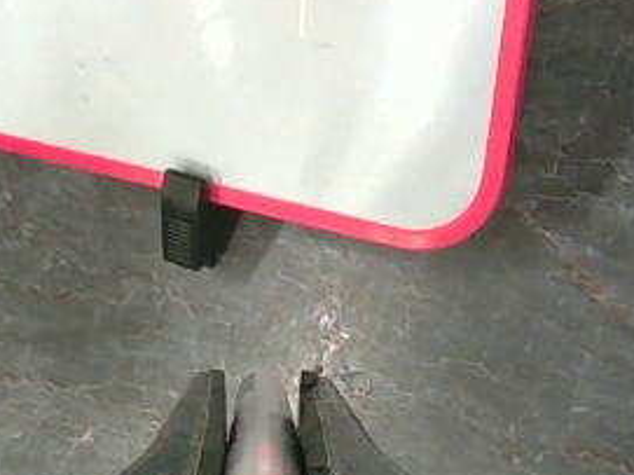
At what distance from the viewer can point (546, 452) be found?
0.257 metres

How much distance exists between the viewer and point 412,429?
27.0 cm

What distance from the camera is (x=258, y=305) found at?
0.961ft

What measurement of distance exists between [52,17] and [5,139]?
0.153ft

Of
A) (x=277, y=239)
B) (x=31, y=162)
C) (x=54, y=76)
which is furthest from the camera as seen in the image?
(x=31, y=162)

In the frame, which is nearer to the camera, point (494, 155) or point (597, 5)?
point (494, 155)

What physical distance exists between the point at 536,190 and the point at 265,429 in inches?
6.57

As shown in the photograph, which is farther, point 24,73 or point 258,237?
point 258,237

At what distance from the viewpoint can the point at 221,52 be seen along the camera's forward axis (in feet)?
0.824

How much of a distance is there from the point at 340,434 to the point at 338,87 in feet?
0.484

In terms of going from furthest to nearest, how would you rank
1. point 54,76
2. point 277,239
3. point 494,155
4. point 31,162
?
1. point 31,162
2. point 277,239
3. point 54,76
4. point 494,155

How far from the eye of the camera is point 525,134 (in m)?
0.276

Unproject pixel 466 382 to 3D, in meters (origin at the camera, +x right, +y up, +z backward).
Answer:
(0.043, -0.043, -0.268)

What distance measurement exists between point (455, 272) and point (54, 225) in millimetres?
144

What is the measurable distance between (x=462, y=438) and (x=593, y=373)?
4.1cm

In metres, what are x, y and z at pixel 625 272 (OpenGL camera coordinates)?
(0.086, -0.010, -0.260)

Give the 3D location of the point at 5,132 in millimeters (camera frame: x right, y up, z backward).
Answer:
(-96, 32, -278)

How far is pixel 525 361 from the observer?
263 millimetres

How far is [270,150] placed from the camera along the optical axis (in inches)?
10.20

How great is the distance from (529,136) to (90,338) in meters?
0.159

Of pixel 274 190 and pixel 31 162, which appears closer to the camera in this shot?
pixel 274 190

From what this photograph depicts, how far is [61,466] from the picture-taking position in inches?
12.02

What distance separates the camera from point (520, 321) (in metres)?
0.266
